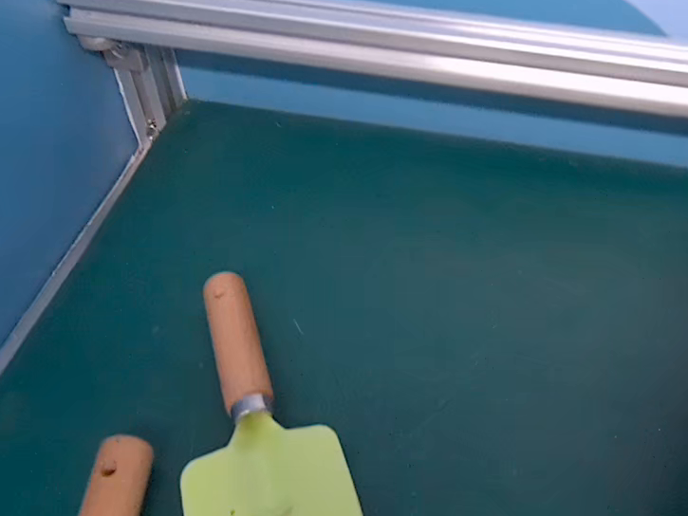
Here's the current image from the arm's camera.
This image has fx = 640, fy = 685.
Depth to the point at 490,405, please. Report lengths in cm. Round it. 30 cm
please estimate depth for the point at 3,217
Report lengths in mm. 373 mm
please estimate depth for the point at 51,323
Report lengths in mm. 357 mm
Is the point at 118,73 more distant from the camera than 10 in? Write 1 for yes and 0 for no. 1
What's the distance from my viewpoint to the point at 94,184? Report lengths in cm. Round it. 44 cm
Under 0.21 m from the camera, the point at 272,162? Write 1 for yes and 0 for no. 0
